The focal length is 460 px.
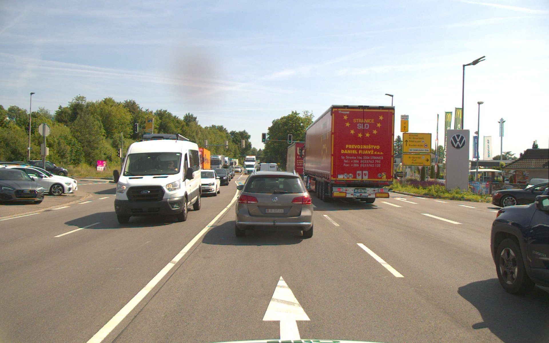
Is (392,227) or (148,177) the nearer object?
(392,227)

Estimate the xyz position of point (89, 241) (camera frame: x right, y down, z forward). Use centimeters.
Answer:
(-428, 156, 1044)

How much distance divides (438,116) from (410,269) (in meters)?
57.1

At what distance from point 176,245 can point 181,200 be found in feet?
15.9

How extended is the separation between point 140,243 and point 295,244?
10.6 ft

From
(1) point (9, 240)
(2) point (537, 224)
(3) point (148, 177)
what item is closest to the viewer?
(2) point (537, 224)

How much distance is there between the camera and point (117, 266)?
735 centimetres

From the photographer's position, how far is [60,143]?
193 ft

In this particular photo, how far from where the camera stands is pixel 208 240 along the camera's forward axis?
9.81 meters

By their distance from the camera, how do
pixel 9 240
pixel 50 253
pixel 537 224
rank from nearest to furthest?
pixel 537 224 → pixel 50 253 → pixel 9 240

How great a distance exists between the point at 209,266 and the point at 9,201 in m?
16.4

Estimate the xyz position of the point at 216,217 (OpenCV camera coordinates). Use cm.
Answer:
(-196, 145, 1449)

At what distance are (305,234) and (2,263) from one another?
19.2 feet

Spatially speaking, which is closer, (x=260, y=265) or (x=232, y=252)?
(x=260, y=265)

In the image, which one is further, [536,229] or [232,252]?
[232,252]

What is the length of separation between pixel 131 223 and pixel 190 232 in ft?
10.6

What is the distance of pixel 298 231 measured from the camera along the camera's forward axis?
9510mm

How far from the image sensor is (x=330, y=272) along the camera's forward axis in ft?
22.5

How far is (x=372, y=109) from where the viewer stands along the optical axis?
18.4 metres

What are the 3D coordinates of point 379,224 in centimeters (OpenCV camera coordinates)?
(288, 152, 1320)

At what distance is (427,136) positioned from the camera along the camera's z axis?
3582 cm

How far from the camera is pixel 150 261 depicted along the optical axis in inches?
304

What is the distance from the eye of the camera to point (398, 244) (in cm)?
950
